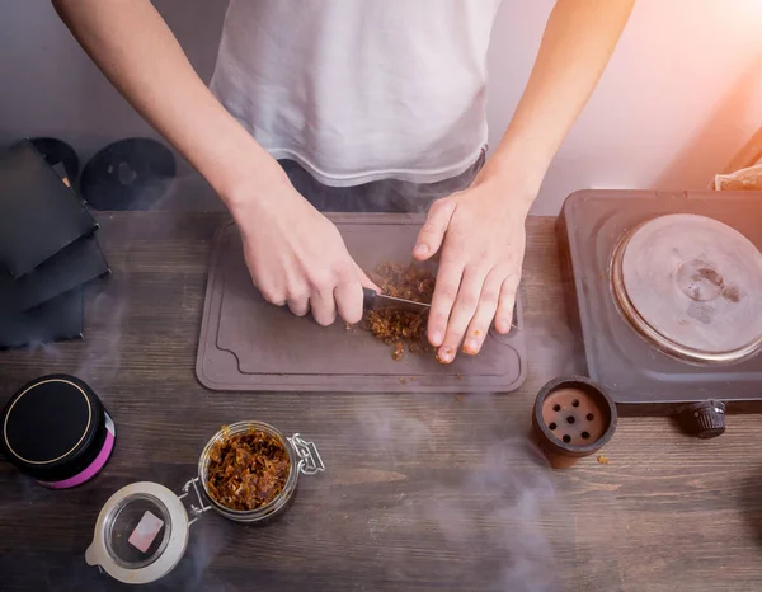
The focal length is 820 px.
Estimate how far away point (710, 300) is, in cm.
80.3
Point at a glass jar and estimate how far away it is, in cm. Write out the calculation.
Position in the image: (167, 517)
Endpoints: (88, 560), (314, 446)
Size in the image = sqrt((314 - 88)^2 + (560 - 446)^2) = 253 px
Physical size: about 22.4 cm
Depth = focal length * physical size / size in the image = 820 * 22.4 / 253 = 72.6 cm
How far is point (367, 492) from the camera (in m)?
0.77
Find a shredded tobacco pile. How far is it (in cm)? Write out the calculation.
Position in the image: (401, 319)
Endpoints: (398, 360), (404, 266)
Size in the image = sqrt((404 - 398)^2 + (360 - 266)^2) = 94 px
Physical size: about 9.5 cm
Depth = focal length * physical size / size in the image = 820 * 9.5 / 94 = 82.9 cm
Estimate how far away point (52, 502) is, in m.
0.76
